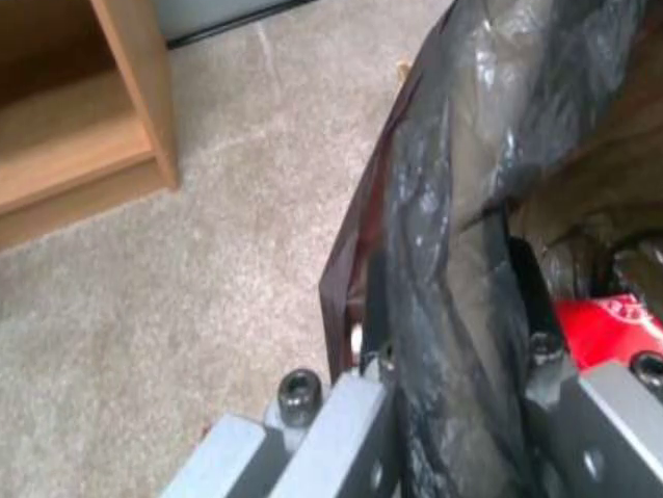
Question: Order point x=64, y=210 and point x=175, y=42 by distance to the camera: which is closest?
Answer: Point x=64, y=210.

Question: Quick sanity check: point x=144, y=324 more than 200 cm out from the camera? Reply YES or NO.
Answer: NO.

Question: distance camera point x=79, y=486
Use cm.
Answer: 62.1 cm.

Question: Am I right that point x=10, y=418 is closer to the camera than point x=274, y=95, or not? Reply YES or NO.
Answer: YES.

